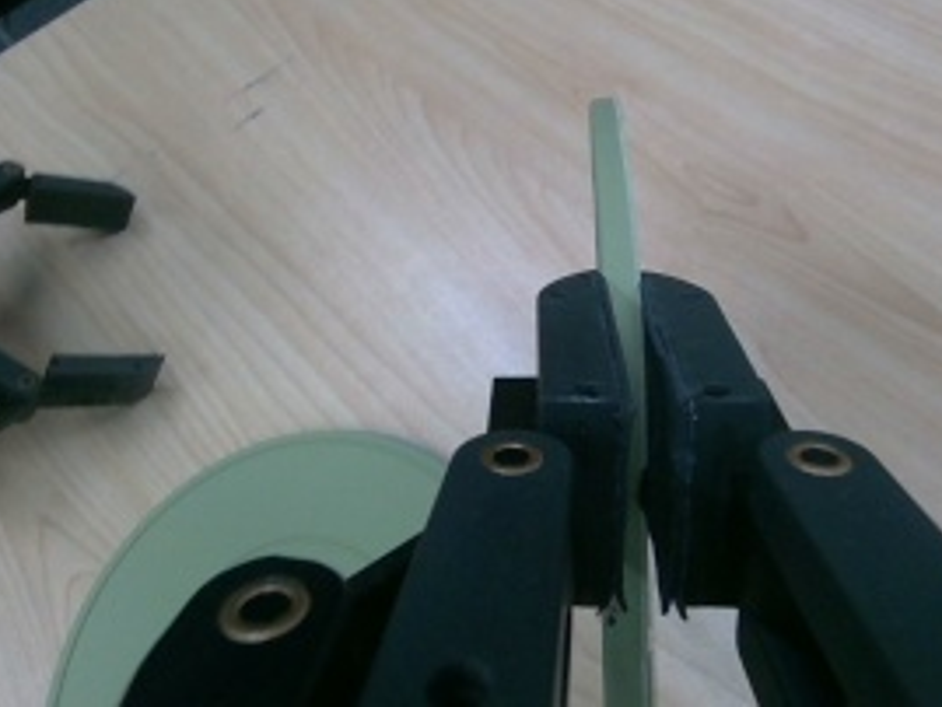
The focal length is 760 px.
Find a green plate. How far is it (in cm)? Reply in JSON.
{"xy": [320, 495], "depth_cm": 26.1}
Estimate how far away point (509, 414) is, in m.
0.088
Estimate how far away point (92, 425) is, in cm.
30.3
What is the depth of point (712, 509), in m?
0.077
